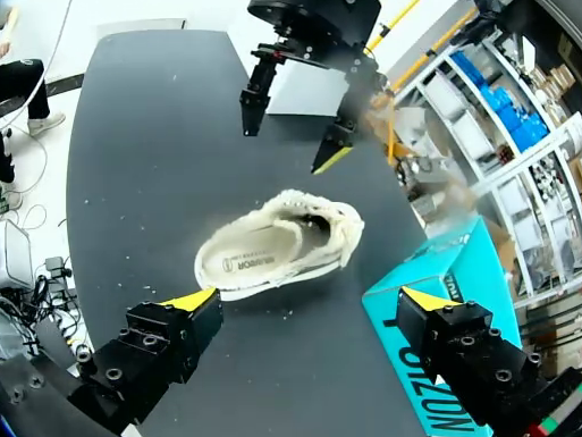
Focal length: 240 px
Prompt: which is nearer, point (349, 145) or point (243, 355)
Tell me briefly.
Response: Point (349, 145), I think.

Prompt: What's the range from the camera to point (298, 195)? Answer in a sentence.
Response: Point (298, 195) sits about 27.5cm away.

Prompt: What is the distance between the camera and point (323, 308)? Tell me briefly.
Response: 33.9cm from the camera.

